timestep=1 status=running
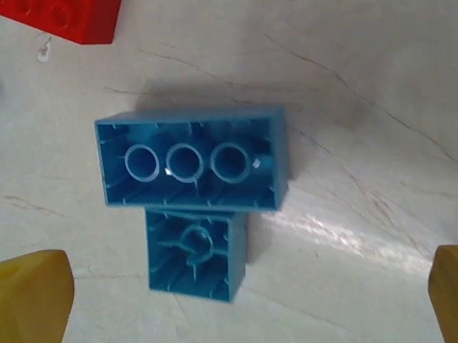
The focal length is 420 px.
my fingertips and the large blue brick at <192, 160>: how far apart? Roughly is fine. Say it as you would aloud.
fifty-eight millimetres
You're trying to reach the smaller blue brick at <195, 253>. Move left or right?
left
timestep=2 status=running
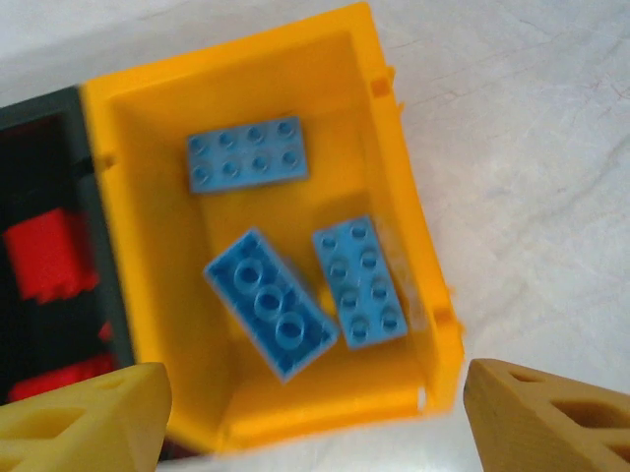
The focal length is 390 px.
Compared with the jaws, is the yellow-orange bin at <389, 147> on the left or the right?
right
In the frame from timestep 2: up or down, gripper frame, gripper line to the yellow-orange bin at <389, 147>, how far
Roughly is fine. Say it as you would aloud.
up: thirty-nine millimetres
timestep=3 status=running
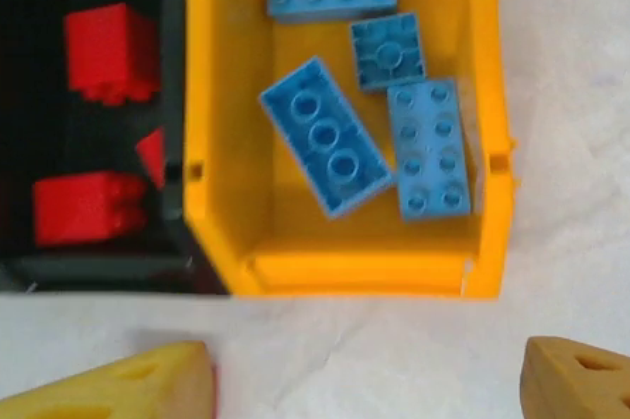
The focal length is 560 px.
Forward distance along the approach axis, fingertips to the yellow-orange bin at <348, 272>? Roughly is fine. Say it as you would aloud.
one hundred twenty-five millimetres
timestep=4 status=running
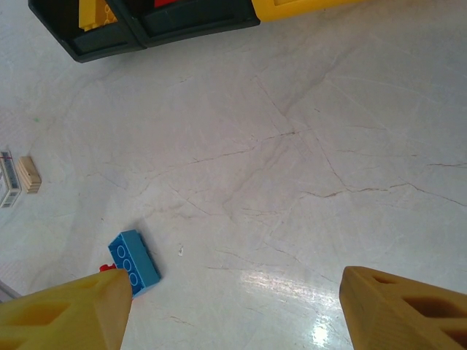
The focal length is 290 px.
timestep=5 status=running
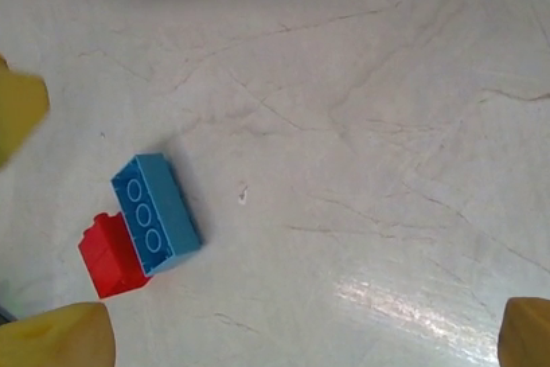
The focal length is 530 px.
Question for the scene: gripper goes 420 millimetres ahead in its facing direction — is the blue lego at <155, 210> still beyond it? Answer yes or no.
no
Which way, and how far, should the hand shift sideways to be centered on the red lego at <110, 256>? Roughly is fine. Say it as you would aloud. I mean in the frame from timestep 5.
left: one hundred eleven millimetres
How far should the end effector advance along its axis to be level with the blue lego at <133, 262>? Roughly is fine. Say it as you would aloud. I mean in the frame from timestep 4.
one hundred fifty-three millimetres
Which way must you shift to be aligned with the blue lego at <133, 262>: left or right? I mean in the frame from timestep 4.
left
